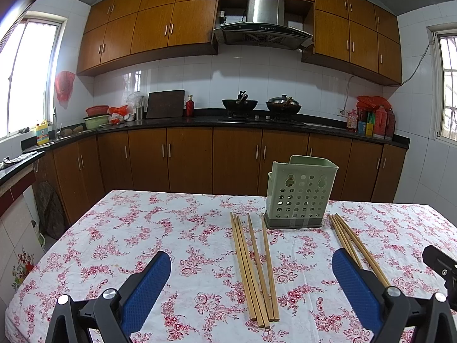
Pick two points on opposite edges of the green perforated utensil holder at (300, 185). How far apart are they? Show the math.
True span ~ 15.5 cm
Opposite edges: (298, 227), (304, 156)
Apparent span = sqrt((304 - 298)**2 + (227 - 156)**2) = 71 px
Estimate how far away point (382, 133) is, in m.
1.639
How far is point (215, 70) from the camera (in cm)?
167.2
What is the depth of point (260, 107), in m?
1.861
